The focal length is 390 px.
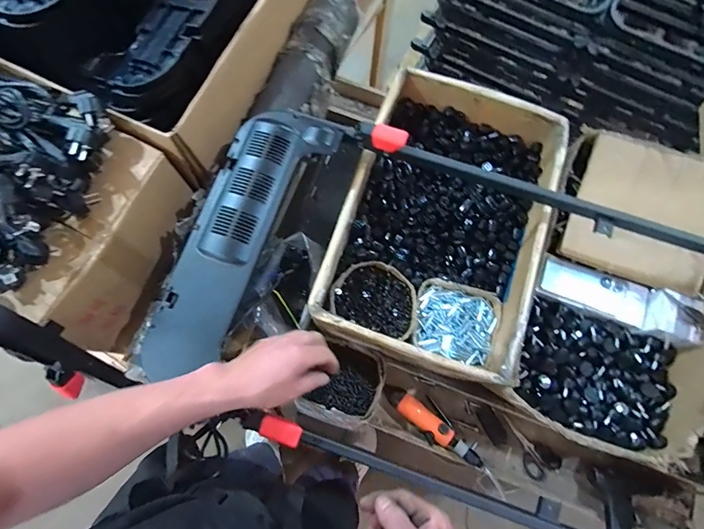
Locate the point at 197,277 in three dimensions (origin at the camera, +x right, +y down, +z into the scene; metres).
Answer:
(-0.237, 0.020, 0.589)

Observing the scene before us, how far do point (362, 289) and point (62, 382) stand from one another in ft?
1.669

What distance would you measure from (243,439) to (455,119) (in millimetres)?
1211

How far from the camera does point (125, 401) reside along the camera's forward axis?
0.409 m

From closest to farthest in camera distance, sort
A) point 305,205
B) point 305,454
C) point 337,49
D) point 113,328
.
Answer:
point 113,328 < point 337,49 < point 305,205 < point 305,454

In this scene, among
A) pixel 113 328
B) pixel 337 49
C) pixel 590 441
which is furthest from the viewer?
pixel 337 49

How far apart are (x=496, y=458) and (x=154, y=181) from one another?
83.2 cm

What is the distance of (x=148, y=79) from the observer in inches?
24.76

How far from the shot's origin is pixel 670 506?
778mm

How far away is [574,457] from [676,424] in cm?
18.9

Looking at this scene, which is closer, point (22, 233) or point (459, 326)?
point (22, 233)

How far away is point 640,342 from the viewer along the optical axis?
2.443 ft

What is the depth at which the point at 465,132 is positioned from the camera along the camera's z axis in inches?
31.92

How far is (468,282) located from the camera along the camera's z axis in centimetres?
77.0

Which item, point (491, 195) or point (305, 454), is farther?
point (305, 454)

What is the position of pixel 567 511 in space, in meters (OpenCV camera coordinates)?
(0.418, 0.478, 0.747)

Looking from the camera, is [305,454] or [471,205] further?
[305,454]

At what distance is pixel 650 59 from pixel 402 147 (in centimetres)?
105.2

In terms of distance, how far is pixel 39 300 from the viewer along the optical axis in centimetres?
55.0

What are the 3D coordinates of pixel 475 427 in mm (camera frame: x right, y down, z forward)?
(256, 337, 796)

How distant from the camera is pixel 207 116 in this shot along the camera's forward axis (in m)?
0.646

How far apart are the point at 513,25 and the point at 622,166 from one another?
799 millimetres

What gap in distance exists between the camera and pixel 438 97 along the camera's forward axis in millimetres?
790
